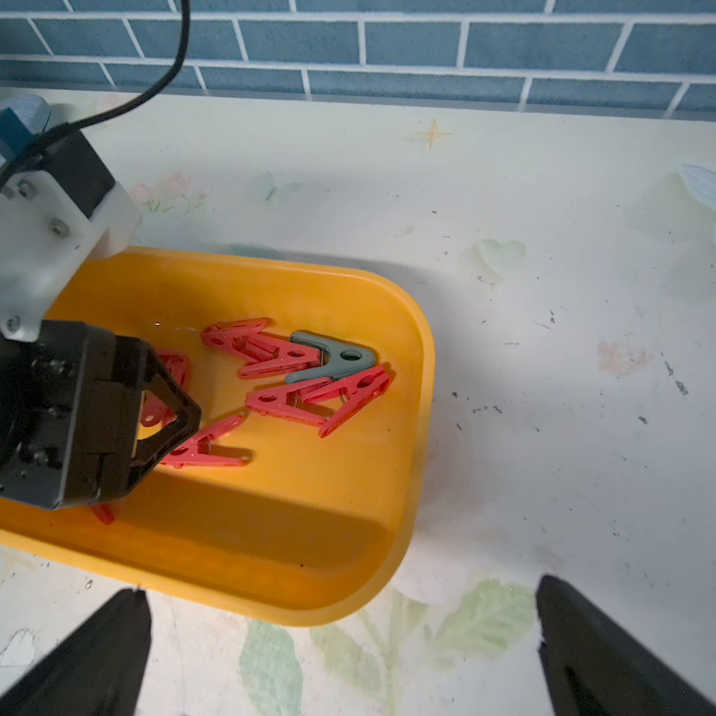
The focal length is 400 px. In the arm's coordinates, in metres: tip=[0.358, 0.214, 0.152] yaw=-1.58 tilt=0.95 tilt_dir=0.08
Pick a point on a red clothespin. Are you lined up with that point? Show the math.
Red clothespin: at (192, 453)
Spot straight below the gripper: (357, 598)
Offset right in the image: about -0.104 m
Offset up in the image: about 0.073 m
Image right, in the arm's axes = (cos(yaw), sin(yaw)) = (cos(-1.58), sin(-1.58)) = (-0.009, -1.000)
Image up, in the arm's axes = (-sin(yaw), cos(yaw)) = (1.000, -0.009)
Move = offset right * image right + offset up * image up = -0.104 * (-0.009, -1.000) + 0.073 * (1.000, -0.009) = (0.074, 0.103) m
New position = tip + move = (0.358, 0.214) + (0.074, 0.103) = (0.432, 0.317) m
Length of the move = sqrt(0.074^2 + 0.103^2) = 0.127 m
Lined up (within 0.02 m)? 0.127 >= 0.02, so no
